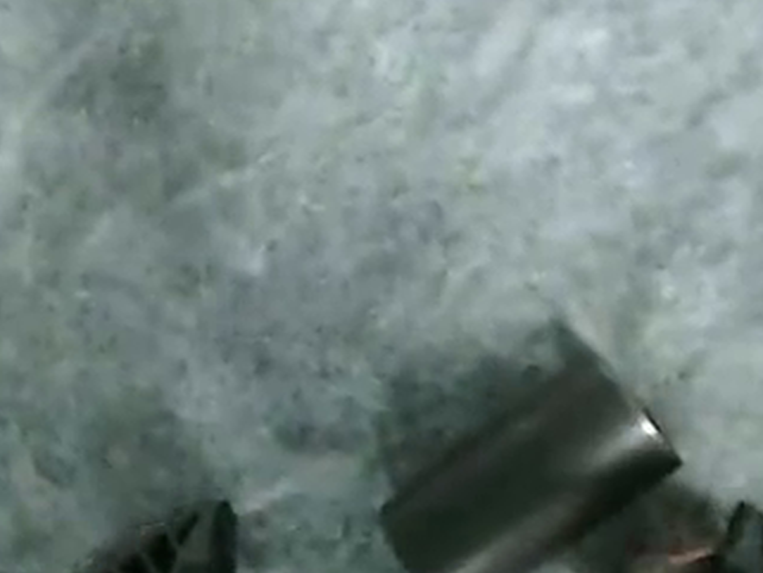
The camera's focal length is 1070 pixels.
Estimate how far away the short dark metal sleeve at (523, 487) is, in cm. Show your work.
Physical size ≈ 3.3 cm
Edges: (410, 571), (638, 404)
Apparent size = √((638 − 410)² + (571 − 404)²) = 283 px
Depth = focal length × physical size ÷ apparent size = 1070 × 3.3 ÷ 283 = 12.5 cm
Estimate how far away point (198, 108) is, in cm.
15.3
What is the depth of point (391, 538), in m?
0.13
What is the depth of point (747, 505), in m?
0.12
